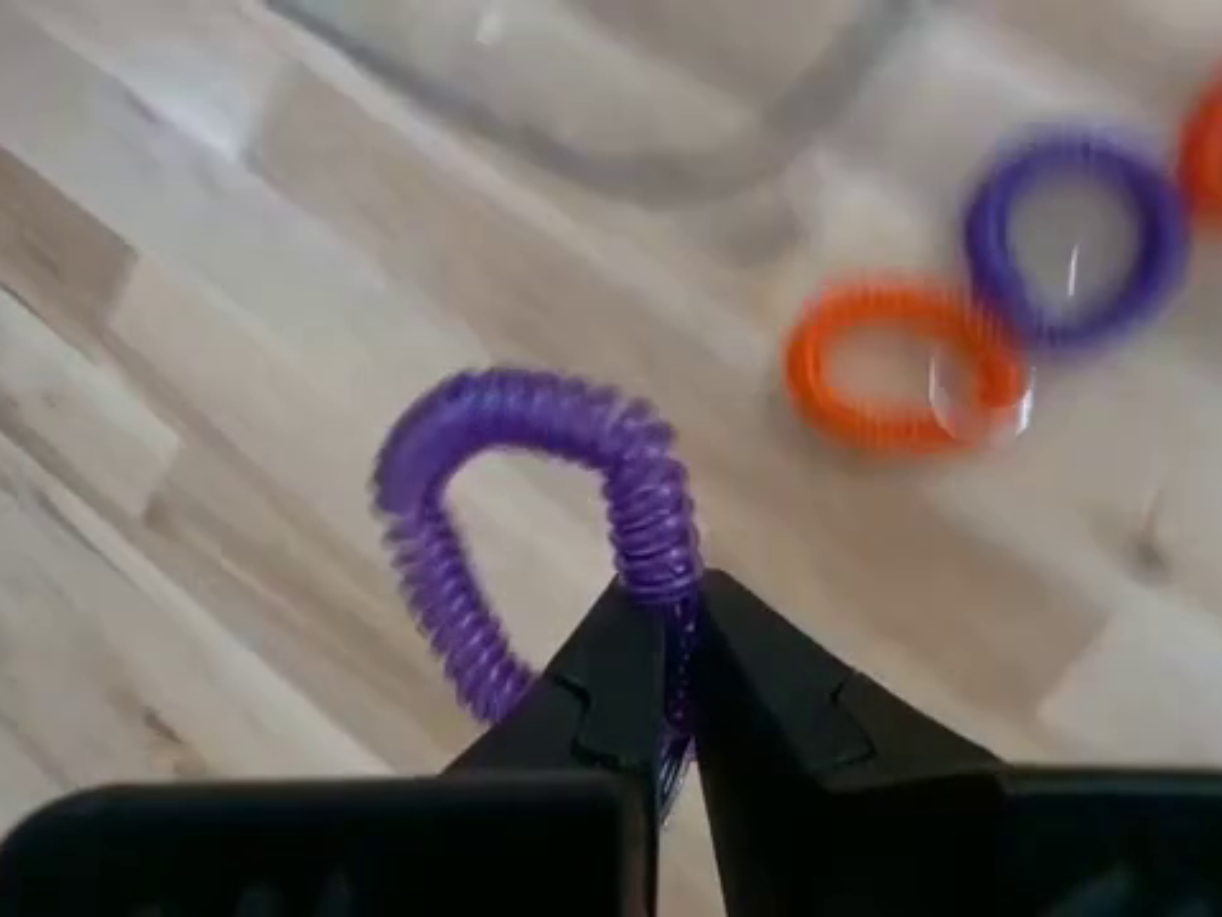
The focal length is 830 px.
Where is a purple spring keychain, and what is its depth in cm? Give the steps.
Position in the image: (1060, 154)
Edges: (995, 168), (1157, 313)
Apparent span = sqrt((1157 - 995)**2 + (313 - 168)**2) = 217 px
Real span ~ 5.1 cm
Depth = focal length * real span / apparent span = 830 * 5.1 / 217 = 19.5 cm
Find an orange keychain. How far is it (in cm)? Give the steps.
Position in the image: (884, 429)
Edges: (788, 360), (1027, 377)
Apparent span = sqrt((1027 - 788)**2 + (377 - 360)**2) = 240 px
Real span ~ 5.8 cm
Depth = focal length * real span / apparent span = 830 * 5.8 / 240 = 20.1 cm
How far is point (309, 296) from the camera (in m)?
0.265
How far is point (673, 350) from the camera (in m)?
0.232
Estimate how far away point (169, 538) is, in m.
0.284
